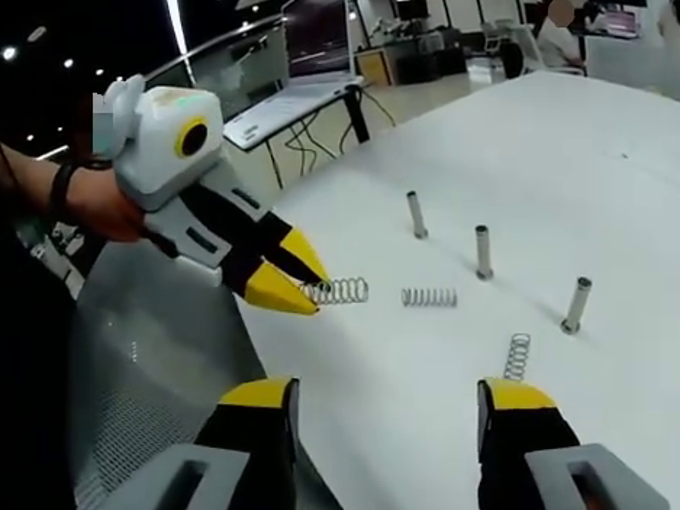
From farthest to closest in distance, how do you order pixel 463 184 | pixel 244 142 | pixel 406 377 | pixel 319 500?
pixel 244 142, pixel 463 184, pixel 406 377, pixel 319 500

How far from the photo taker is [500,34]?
3.74m

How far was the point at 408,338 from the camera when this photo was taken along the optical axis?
25.7 centimetres

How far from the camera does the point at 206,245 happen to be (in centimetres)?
18.7

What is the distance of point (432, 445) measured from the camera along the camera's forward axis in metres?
0.18

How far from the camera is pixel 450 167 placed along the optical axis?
0.45 metres

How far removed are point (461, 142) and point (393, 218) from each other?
24.6cm

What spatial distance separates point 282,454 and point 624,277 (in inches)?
12.35

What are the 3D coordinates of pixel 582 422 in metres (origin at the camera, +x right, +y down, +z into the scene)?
(0.162, 0.120, 0.140)

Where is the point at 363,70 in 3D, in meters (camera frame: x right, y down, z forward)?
(0.311, -3.196, 4.630)

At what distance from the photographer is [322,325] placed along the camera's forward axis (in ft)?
1.00

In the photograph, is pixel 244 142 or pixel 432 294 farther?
pixel 244 142

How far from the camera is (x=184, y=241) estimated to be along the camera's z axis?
0.592 feet

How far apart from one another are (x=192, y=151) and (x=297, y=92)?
1.855ft

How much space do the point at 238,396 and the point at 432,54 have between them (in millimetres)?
5429

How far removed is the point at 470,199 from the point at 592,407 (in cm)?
29.6

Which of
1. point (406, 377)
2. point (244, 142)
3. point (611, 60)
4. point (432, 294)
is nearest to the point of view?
point (406, 377)

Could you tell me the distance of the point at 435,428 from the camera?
189 millimetres

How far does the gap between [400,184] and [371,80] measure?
510.2cm

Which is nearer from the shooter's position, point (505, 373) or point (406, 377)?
point (505, 373)

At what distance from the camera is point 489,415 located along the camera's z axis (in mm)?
79

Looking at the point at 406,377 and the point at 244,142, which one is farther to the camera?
the point at 244,142

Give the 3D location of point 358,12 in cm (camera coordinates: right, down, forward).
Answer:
(18.3, -463.5, 453.4)
